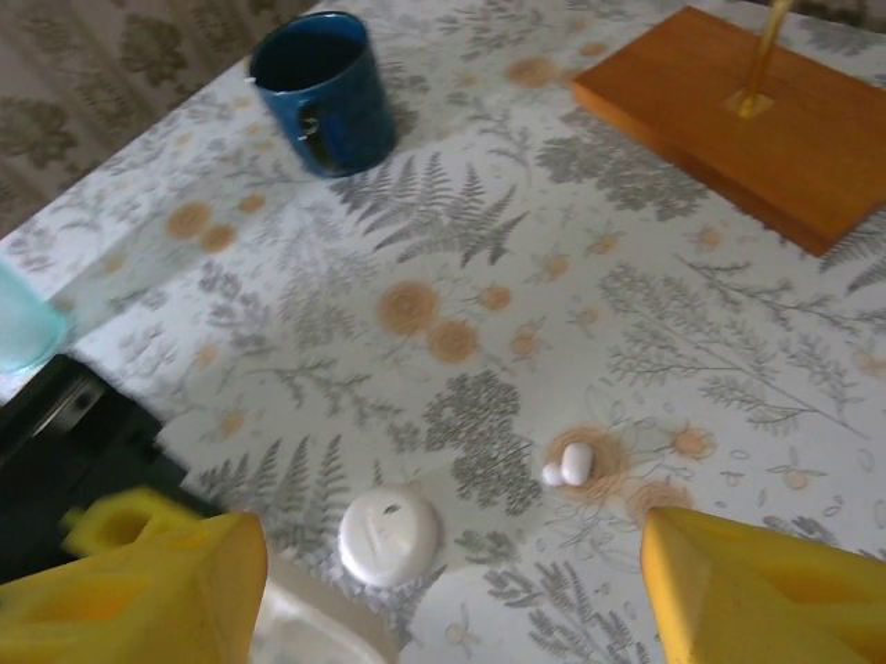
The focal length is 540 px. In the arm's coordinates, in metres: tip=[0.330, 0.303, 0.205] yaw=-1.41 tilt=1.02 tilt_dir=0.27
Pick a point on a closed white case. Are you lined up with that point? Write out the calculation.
Closed white case: pixel (391, 537)
Where the gripper would land if it went straight down: (528, 622)
Error right in the picture ≈ -0.062 m
Error up in the picture ≈ 0.037 m
Picture right, in the arm's axes = (cos(yaw), sin(yaw)) = (cos(-1.41), sin(-1.41)) = (0.160, -0.987)
Picture up, in the arm's axes = (-sin(yaw), cos(yaw)) = (0.987, 0.160)
Move = error right × picture right + error up × picture up = -0.062 × (0.160, -0.987) + 0.037 × (0.987, 0.160) = (0.027, 0.067) m
Target = tip + move = (0.330, 0.303) + (0.027, 0.067) = (0.357, 0.370) m
Distance to move = √(0.027² + 0.067²) = 0.072 m
Lined up (within 0.02 m)? 0.072 ≥ 0.02, so no
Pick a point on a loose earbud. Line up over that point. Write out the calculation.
Loose earbud: pixel (571, 464)
Where the gripper would land if it went straight down: (528, 622)
Error right in the picture ≈ 0.028 m
Error up in the picture ≈ 0.068 m
Picture right, in the arm's axes = (cos(yaw), sin(yaw)) = (cos(-1.41), sin(-1.41)) = (0.160, -0.987)
Picture up, in the arm's axes = (-sin(yaw), cos(yaw)) = (0.987, 0.160)
Move = error right × picture right + error up × picture up = 0.028 × (0.160, -0.987) + 0.068 × (0.987, 0.160) = (0.072, -0.017) m
Target = tip + move = (0.330, 0.303) + (0.072, -0.017) = (0.402, 0.286) m
Distance to move = √(0.072² + (-0.017)²) = 0.074 m
Lined up already (within 0.02 m)? 0.074 ≥ 0.02, so no
